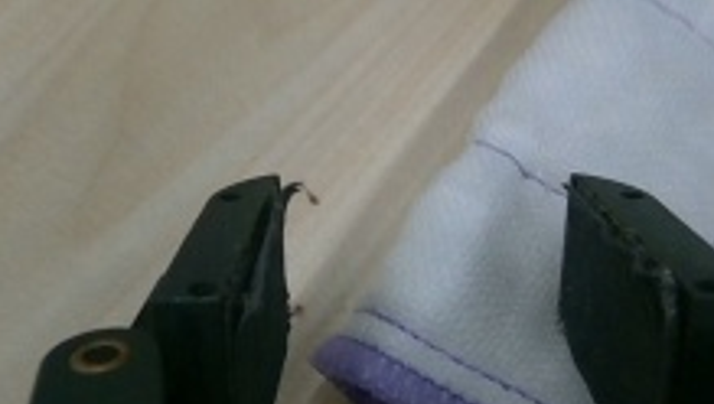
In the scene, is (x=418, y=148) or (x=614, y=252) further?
(x=418, y=148)

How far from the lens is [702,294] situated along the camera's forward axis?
0.068m

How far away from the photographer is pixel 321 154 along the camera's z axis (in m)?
0.139

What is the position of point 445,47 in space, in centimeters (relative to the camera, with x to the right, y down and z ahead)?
(1.9, -3.3, 14.9)

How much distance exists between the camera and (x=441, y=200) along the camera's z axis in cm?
11.9

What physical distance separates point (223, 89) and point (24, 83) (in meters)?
0.041

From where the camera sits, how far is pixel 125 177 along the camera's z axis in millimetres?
137

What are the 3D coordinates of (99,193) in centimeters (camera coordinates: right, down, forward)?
(-4.9, -0.2, 13.5)

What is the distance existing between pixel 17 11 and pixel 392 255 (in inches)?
3.85

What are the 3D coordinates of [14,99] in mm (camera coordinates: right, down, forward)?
(-69, -21, 143)

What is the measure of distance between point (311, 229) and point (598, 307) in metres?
0.060

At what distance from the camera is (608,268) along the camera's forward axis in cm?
8.4

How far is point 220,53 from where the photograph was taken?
14.8cm

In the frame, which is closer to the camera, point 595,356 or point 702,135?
point 595,356

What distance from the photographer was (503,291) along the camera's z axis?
100mm

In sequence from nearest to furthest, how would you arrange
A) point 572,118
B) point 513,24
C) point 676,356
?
point 676,356 < point 572,118 < point 513,24

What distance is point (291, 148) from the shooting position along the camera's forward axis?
0.139m

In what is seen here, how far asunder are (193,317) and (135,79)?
3.49 inches

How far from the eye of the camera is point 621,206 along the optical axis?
8.8 cm

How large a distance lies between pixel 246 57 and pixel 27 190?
5.0 centimetres

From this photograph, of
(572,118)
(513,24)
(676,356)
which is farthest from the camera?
(513,24)

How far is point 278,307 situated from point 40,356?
56mm

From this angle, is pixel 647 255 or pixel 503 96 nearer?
pixel 647 255
